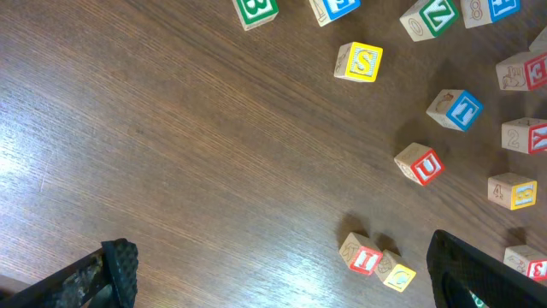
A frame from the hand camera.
<question>How far does the TCP still need to travel forward to reach the level of the cube at (360, 56)?
[A] 30.2 cm
[B] 19.0 cm</question>
<answer>[B] 19.0 cm</answer>
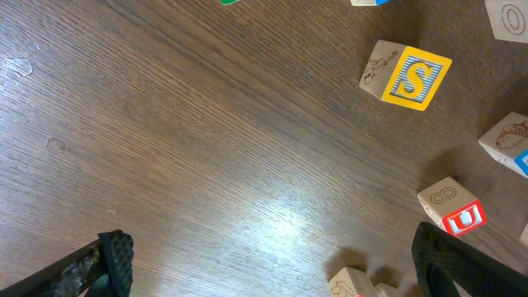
<question>How far does the TCP still need to travel forward to reach the level of the cube at (406, 70)?
[A] 7.7 cm
[B] 2.0 cm
[C] 3.9 cm
[D] 1.0 cm</question>
<answer>[A] 7.7 cm</answer>
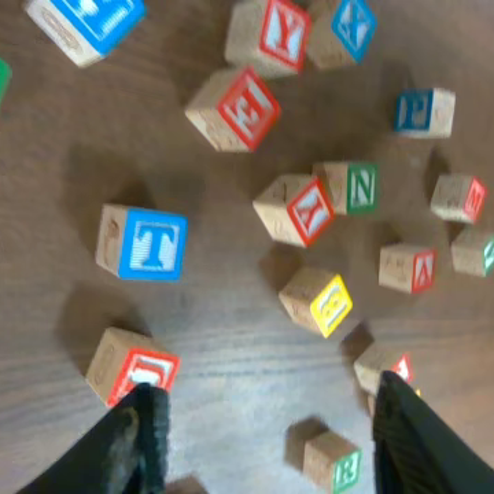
<question>How far does the TCP still need to travel forward to reach the level of the cube at (142, 233)?
[A] 17.6 cm
[B] 11.1 cm</question>
<answer>[B] 11.1 cm</answer>
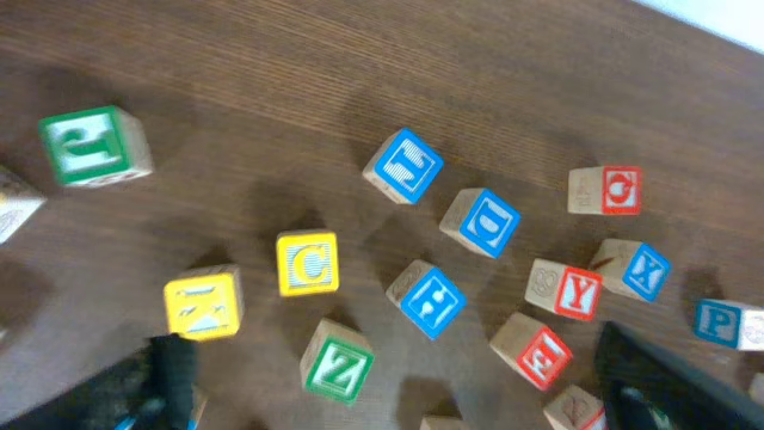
<question>How far does the TCP still need to travel forward to reach the level of the cube at (93, 139)?
[A] 21.1 cm
[B] 2.2 cm
[C] 10.0 cm
[D] 4.7 cm</question>
<answer>[C] 10.0 cm</answer>
